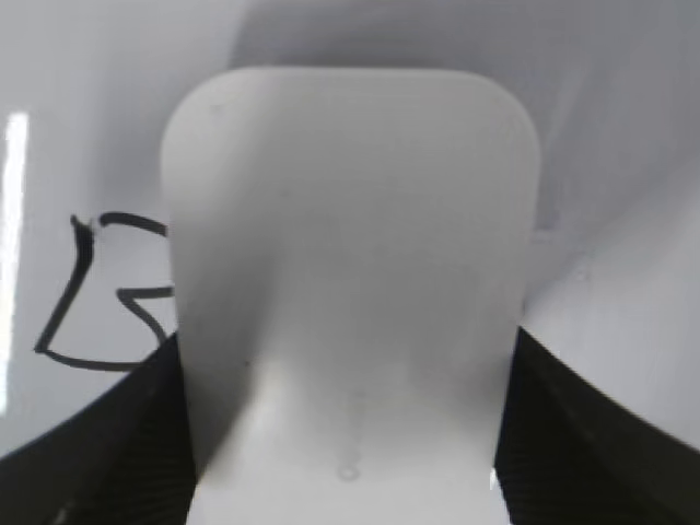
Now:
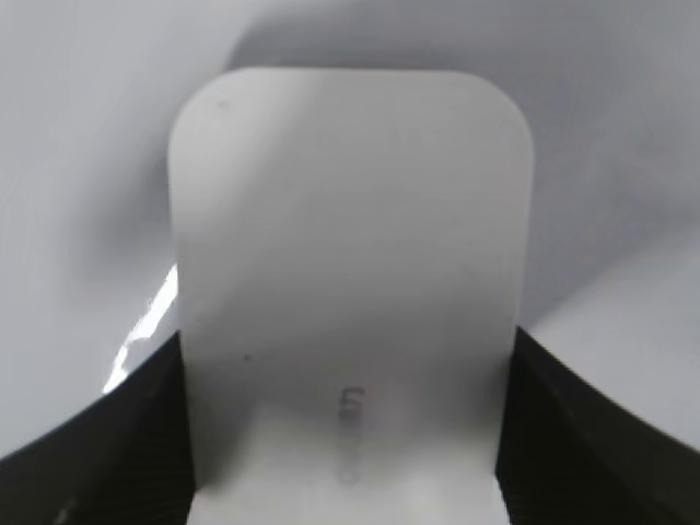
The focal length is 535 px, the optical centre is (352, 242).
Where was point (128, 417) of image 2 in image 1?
on the gripper
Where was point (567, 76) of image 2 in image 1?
out of view
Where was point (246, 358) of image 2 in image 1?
moved
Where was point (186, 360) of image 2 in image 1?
on the gripper
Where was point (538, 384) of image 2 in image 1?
on the gripper
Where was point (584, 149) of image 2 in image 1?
[315, 37]
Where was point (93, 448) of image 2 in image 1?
on the gripper
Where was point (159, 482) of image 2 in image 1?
on the gripper
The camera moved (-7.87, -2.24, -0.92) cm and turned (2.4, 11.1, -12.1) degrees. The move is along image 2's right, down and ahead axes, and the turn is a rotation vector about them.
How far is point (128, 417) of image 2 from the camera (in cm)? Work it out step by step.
Match in image 1: it moves with the camera, so can't triangulate
Estimated depth ~ 8.0 cm
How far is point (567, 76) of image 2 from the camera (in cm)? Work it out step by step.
Match in image 1: out of view, so can't triangulate
Estimated depth ~ 12.5 cm
